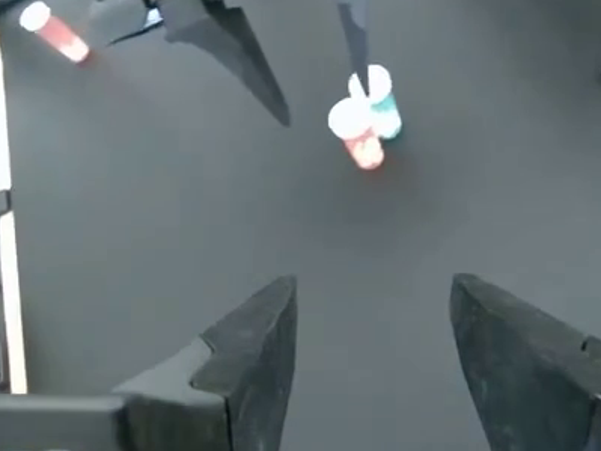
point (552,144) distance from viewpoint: 318 millimeters.
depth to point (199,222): 399 millimeters.
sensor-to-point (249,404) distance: 67 millimeters.
